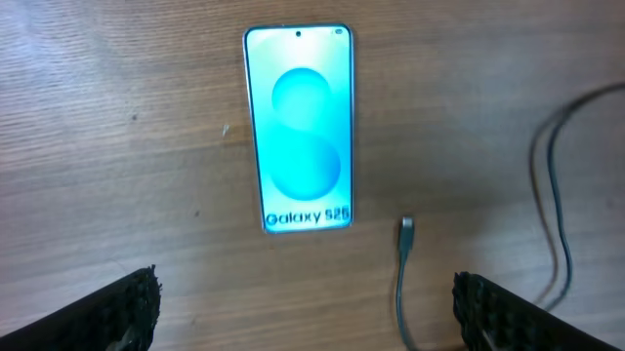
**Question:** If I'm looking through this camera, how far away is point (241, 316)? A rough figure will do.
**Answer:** 0.27 metres

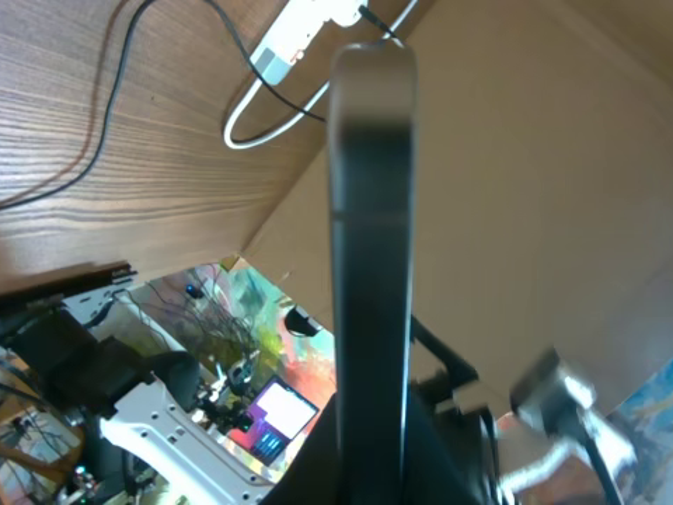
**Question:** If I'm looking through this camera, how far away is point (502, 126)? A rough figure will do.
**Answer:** 0.82 metres

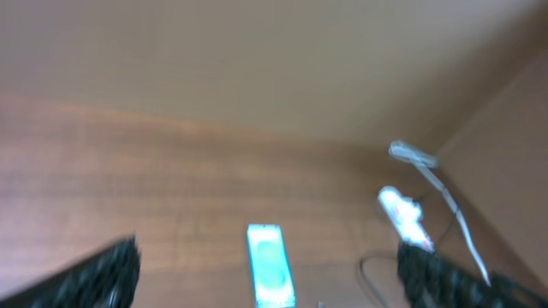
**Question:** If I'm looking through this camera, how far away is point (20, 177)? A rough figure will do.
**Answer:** 0.45 metres

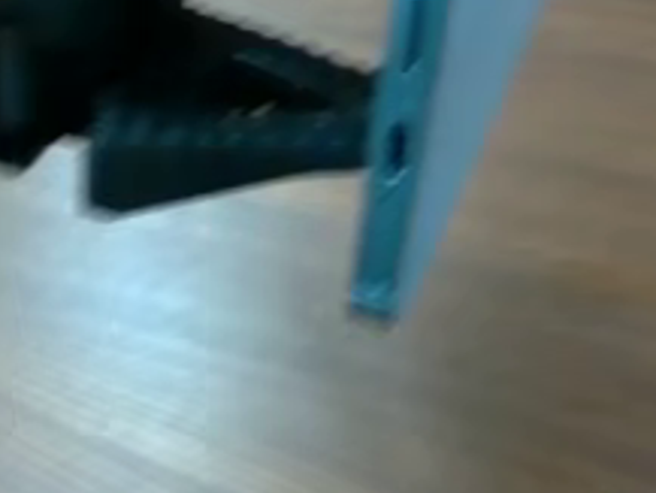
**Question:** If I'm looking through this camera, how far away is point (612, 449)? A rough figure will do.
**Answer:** 0.46 metres

